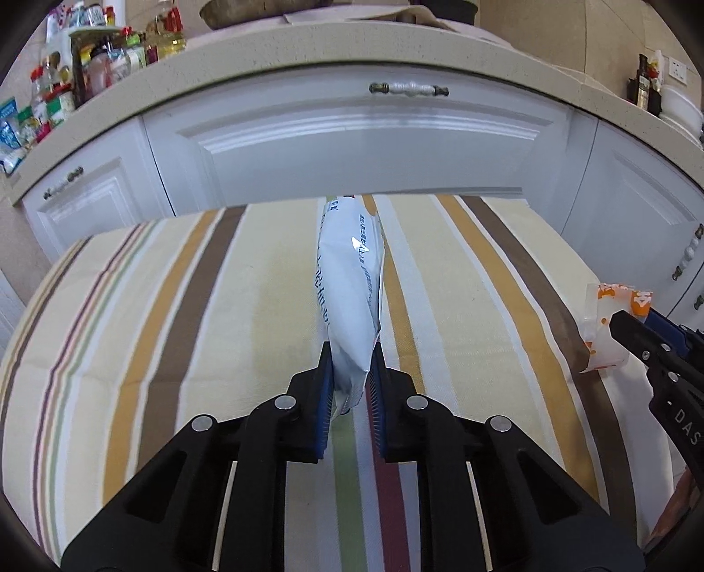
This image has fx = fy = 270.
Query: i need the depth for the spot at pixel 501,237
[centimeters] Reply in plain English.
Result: In camera coordinates, the spot at pixel 501,237 has a depth of 24.0 centimeters.
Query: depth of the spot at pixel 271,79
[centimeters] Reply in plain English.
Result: From where the picture was taken, the spot at pixel 271,79 is about 26.9 centimeters away.
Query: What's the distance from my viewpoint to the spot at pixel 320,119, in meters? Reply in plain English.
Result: The camera sees the spot at pixel 320,119 at a depth of 0.330 meters.
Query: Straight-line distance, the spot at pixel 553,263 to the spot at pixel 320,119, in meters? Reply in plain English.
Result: Between the spot at pixel 553,263 and the spot at pixel 320,119, the distance is 0.343 meters.
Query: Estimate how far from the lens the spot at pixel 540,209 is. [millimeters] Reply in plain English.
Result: The spot at pixel 540,209 appears at a camera distance of 539 millimeters.
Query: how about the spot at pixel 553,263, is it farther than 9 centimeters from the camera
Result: Yes
